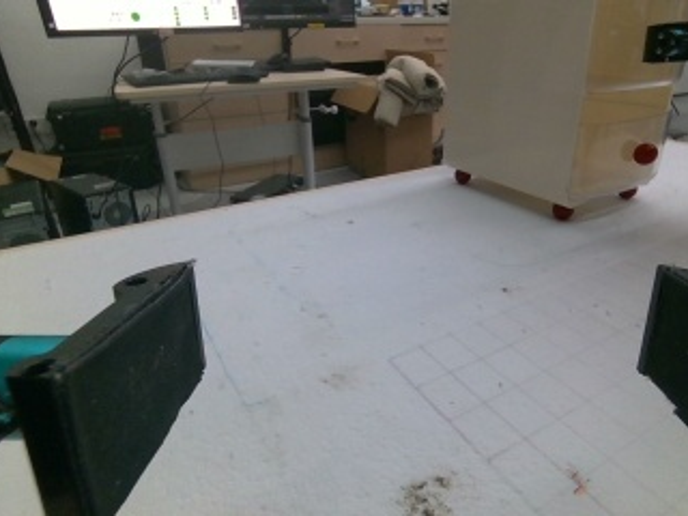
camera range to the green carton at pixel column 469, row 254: Not in frame
